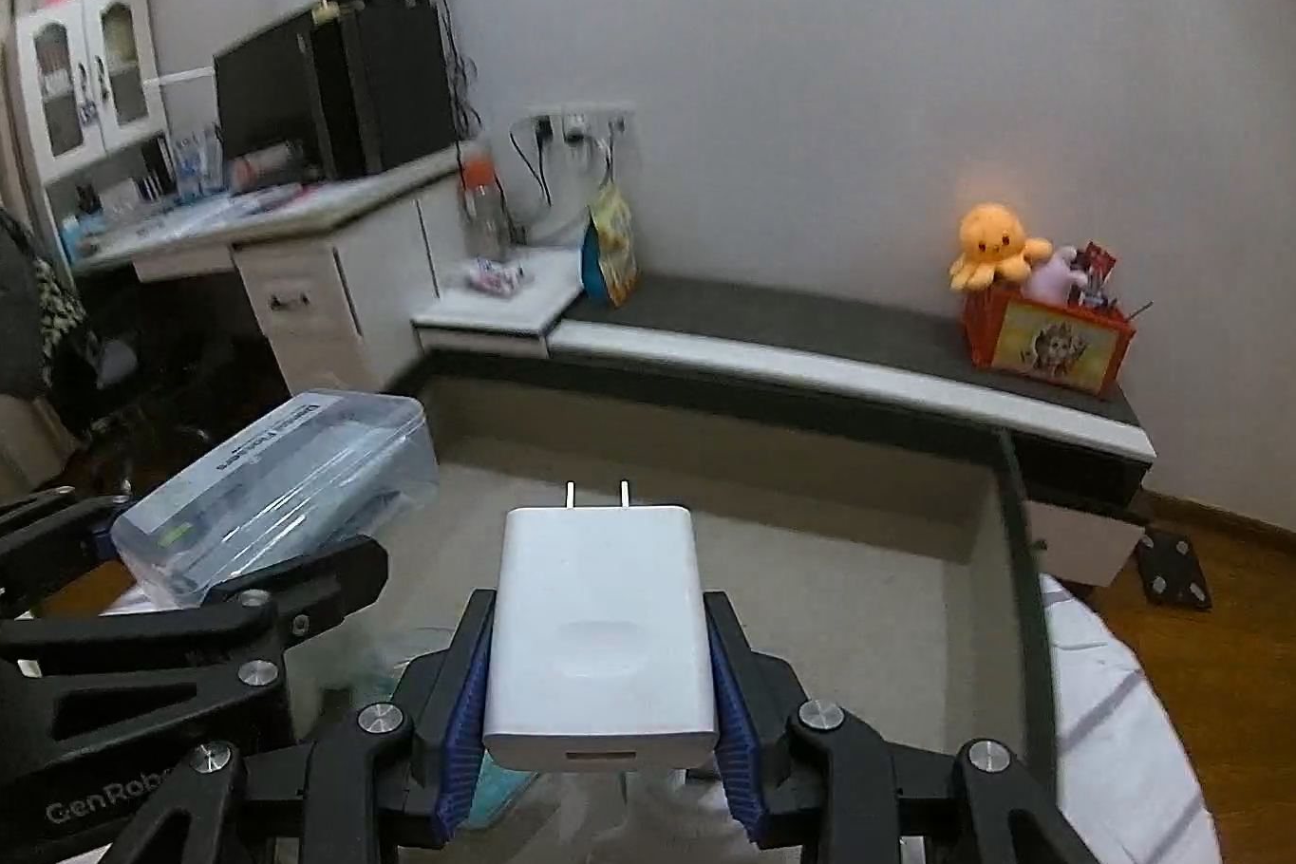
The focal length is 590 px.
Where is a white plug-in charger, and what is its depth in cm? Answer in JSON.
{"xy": [600, 630], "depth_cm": 10.1}
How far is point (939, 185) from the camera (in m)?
0.888
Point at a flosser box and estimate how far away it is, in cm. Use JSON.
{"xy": [274, 497], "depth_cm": 13.4}
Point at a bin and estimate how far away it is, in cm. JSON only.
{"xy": [884, 601], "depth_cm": 20.4}
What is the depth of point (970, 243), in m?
0.822
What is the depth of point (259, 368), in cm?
196.0
